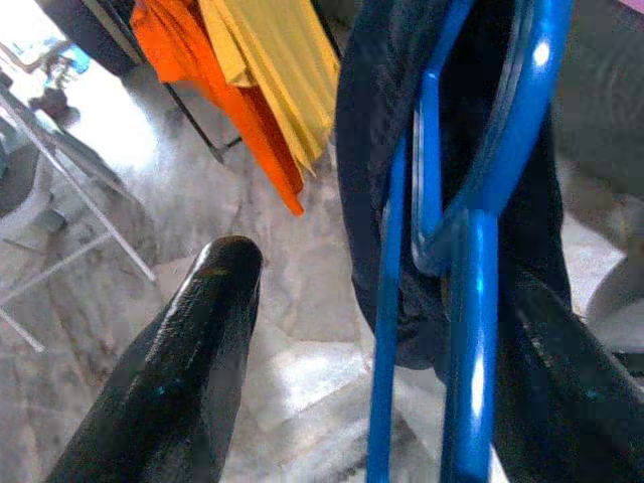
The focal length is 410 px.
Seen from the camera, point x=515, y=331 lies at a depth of 3in.
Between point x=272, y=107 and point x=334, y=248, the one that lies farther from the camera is point x=334, y=248.
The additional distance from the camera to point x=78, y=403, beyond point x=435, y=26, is 38in.
